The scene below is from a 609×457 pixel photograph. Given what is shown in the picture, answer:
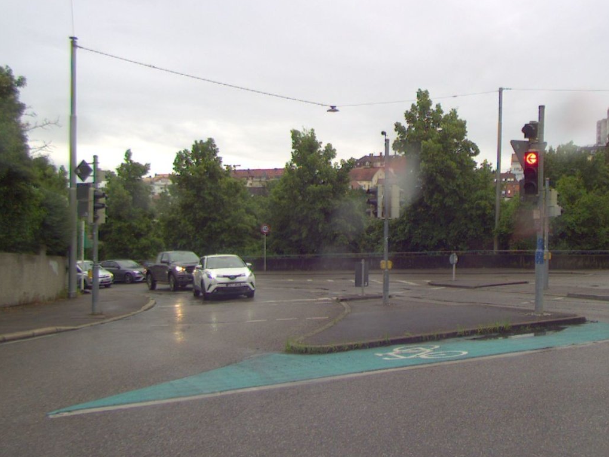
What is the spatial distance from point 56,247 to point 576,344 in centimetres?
1868

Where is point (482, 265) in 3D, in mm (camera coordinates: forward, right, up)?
(29331, 9115, -1804)

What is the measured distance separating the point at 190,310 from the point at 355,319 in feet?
18.9

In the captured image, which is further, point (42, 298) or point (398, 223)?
point (398, 223)

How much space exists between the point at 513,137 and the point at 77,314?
1065 centimetres

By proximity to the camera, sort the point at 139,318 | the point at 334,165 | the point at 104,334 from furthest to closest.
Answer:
the point at 334,165 > the point at 139,318 > the point at 104,334

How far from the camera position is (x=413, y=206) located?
35995 mm

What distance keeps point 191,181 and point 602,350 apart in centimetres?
4032

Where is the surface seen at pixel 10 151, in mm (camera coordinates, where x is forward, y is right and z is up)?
(15090, -7128, 1805)

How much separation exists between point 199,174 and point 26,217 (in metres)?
26.9

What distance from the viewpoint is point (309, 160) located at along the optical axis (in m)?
39.7

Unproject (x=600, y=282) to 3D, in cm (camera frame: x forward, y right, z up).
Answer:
(1843, 970, -169)

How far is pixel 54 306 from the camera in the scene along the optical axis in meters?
16.4

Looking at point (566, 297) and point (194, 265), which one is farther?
point (194, 265)

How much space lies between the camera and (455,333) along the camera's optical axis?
9.34 meters

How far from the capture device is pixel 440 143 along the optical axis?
110 feet

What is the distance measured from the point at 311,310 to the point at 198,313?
8.94 ft

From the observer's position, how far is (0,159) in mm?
15349

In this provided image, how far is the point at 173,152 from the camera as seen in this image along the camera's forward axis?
45224mm

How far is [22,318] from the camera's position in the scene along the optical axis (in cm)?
1365

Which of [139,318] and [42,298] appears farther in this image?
[42,298]

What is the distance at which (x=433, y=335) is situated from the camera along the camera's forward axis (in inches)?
361

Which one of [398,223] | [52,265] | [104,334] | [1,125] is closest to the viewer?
[104,334]
